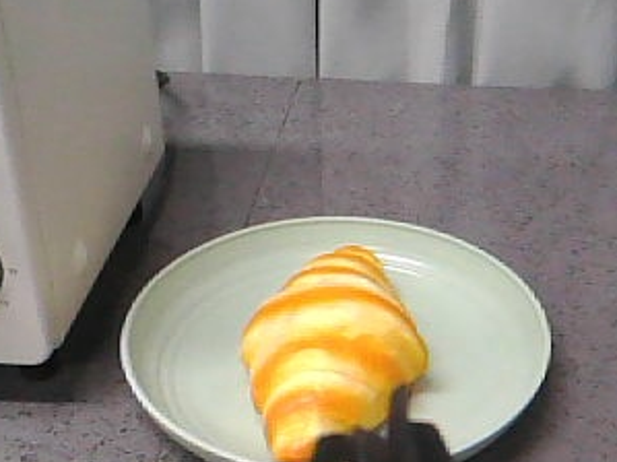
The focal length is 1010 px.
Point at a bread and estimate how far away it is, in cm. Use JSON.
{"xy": [333, 345], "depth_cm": 42.9}
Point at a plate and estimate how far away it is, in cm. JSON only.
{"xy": [483, 326], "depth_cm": 50.1}
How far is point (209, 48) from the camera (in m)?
0.801
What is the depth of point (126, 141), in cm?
53.4
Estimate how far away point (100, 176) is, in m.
0.493
